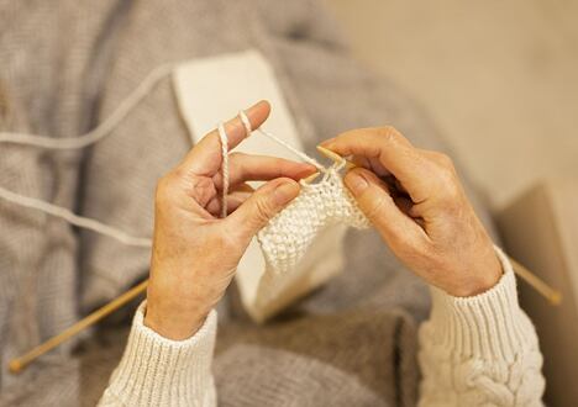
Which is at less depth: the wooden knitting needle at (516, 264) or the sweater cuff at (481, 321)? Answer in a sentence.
The nearer one is the sweater cuff.
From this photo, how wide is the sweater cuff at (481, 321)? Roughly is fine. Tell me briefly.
Around 8 cm, I'd say.
